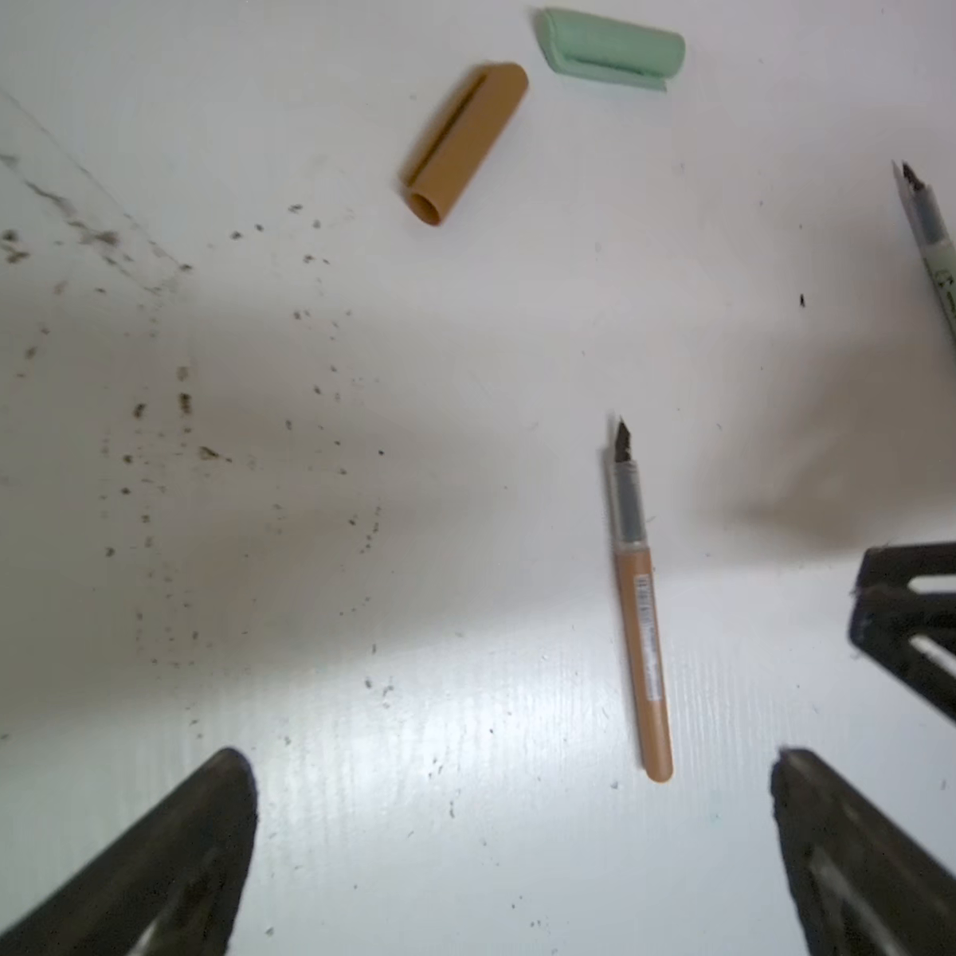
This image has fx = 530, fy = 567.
Prompt: In the wrist camera image, does the gripper need to move up or down to point straight at the green pen near (919, 204)? Return JSON.
Response: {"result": "up"}

Prompt: In image terms, is the tan-brown pen near (632, 555) left of the end effector? Return JSON.
Response: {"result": false}

Prompt: how far left-right is the green pen near (919, 204) relative to the hand
[cm] Return JSON. Positive means right.
Response: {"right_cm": 20.3}

Prompt: How far must you still advance to be level with the tan-brown pen near (632, 555) (cm)? Return JSON.
Response: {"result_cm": 10.2}

